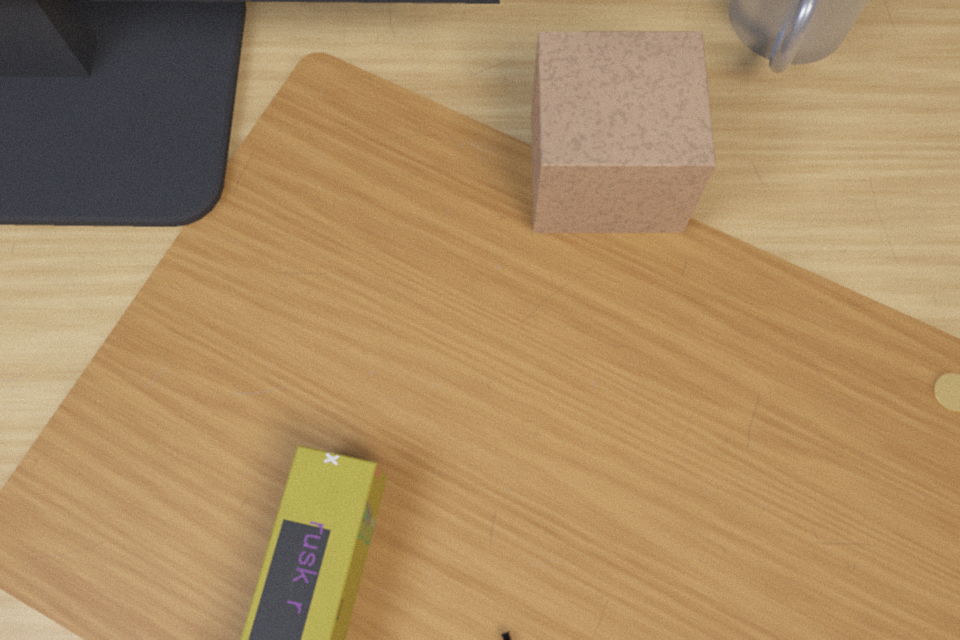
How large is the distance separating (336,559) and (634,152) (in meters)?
0.230

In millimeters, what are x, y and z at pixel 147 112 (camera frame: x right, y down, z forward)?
(-189, -118, 503)

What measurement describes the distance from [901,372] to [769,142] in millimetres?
148

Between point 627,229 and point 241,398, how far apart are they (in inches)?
8.80

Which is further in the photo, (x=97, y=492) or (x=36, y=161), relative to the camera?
(x=36, y=161)

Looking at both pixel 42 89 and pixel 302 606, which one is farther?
pixel 42 89

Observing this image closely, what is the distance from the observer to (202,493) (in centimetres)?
44.1

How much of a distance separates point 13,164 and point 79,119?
0.043 meters

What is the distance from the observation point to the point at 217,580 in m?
0.427

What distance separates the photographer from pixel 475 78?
52.4 centimetres

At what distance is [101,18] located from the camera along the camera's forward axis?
0.524 metres

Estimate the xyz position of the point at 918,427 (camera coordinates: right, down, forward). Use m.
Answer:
(0.222, 0.055, 0.450)

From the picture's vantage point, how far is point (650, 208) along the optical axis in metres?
0.458

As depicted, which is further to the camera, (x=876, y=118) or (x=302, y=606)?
(x=876, y=118)

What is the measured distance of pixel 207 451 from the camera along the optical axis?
0.448 metres

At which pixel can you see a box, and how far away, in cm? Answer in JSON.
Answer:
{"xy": [619, 131], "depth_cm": 42.1}

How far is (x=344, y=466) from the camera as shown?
401 millimetres

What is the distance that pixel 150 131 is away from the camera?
49.9 cm
